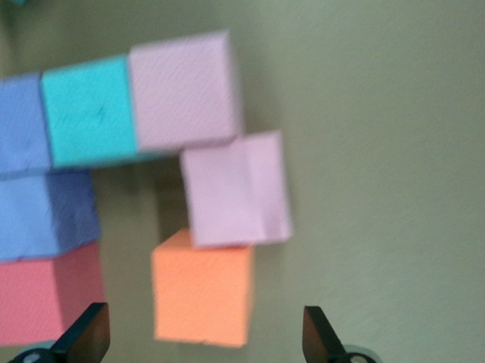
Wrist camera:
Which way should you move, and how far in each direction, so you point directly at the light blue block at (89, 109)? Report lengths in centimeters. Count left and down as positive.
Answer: 7.6, -11.3
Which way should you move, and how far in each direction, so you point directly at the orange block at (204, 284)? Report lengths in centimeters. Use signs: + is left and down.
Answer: 0.4, -0.8
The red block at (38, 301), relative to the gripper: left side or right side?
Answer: left
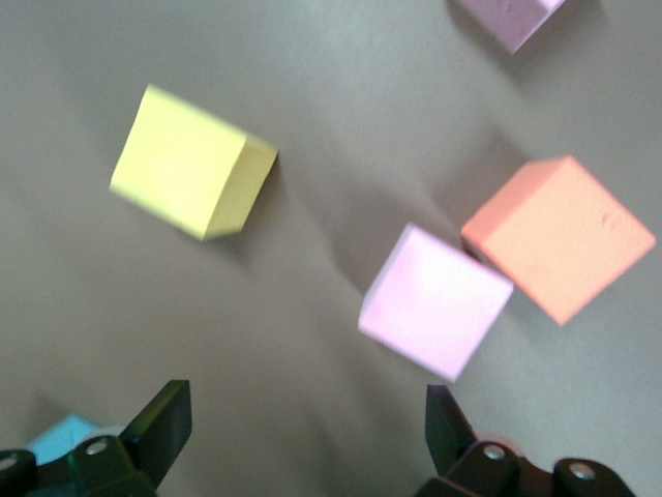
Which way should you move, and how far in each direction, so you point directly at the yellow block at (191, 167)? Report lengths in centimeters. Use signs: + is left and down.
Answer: 6.8, -10.4
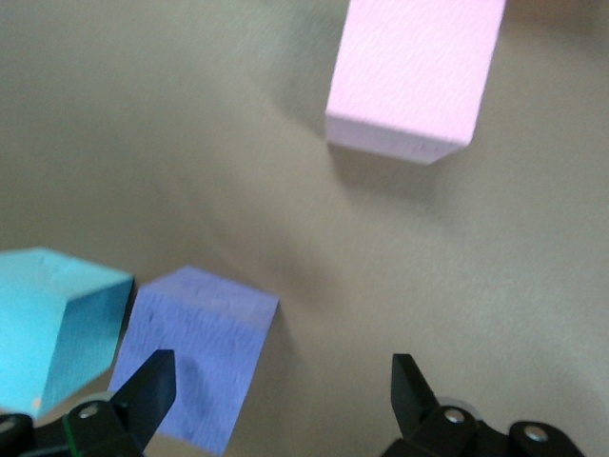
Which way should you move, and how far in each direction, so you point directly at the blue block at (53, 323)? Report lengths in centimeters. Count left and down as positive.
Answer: 10.3, -2.2
